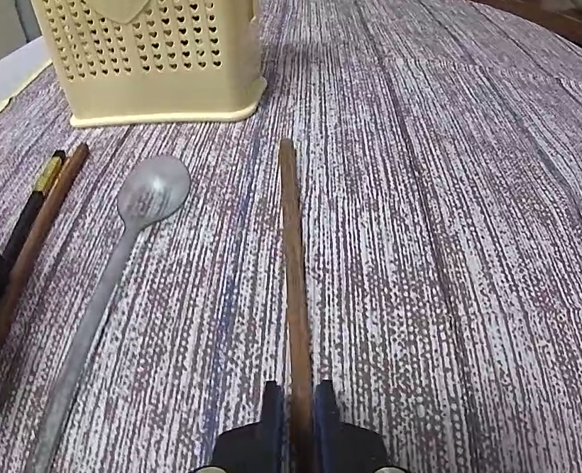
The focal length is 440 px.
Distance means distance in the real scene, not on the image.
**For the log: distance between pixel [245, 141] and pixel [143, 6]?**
Just about 9.8cm.

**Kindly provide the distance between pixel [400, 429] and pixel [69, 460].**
Best guess: 10.7cm.

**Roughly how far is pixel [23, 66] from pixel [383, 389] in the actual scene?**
The distance is about 49.6cm.

